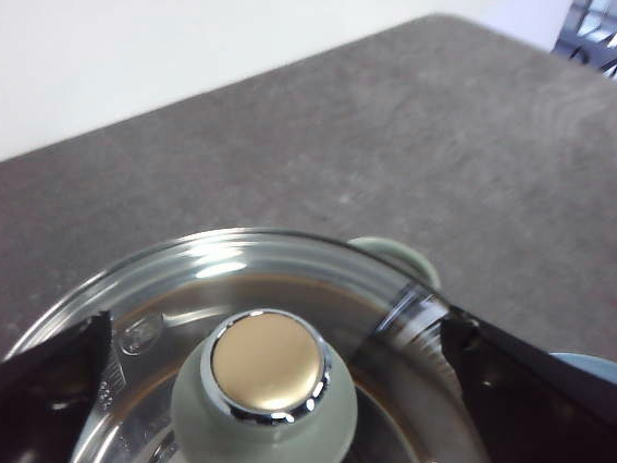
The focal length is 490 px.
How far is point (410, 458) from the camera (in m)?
0.287
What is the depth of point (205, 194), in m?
0.541
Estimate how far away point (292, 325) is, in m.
0.195
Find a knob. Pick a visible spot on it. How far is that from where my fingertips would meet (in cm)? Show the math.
Where the fingertips would meet: pixel (278, 325), depth ~ 13.3 cm
Knob: pixel (264, 393), depth ~ 17.4 cm
Forward = object depth - fingertip depth = 17.4 - 13.3 = 4.1 cm
Right of the fingertips ~ -0.5 cm
Down from the fingertips ~ 3.3 cm
Distance = sqrt(forward**2 + right**2 + down**2) = sqrt(4.1**2 + (-0.5)**2 + 3.3**2) = 5.3 cm
